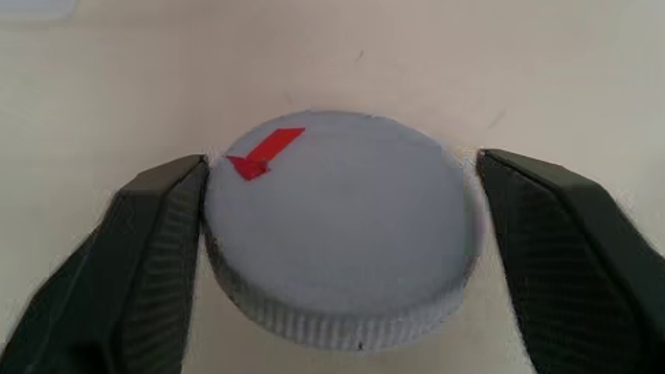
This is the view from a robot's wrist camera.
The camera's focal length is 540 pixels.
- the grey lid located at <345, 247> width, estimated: 4.5 centimetres
